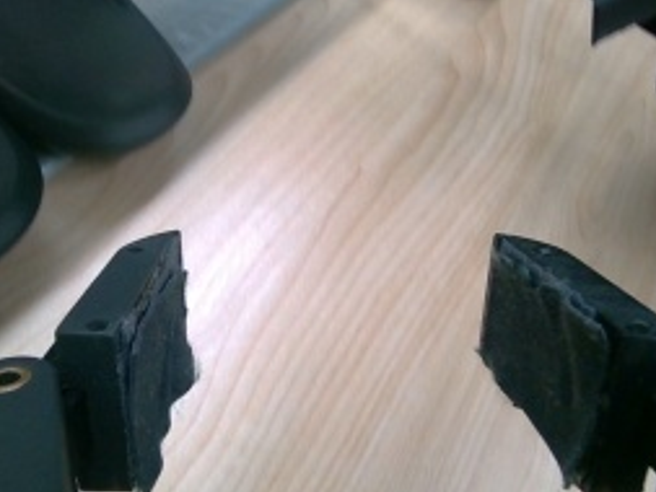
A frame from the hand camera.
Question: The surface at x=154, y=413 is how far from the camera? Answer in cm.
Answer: 8.4 centimetres

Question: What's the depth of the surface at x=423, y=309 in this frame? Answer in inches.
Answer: 10.9 inches

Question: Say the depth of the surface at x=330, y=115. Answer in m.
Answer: 0.329 metres

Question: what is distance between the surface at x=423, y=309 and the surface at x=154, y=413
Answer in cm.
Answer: 20.6 centimetres

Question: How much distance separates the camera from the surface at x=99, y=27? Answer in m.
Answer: 0.254 metres

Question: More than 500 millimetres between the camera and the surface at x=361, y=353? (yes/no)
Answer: no

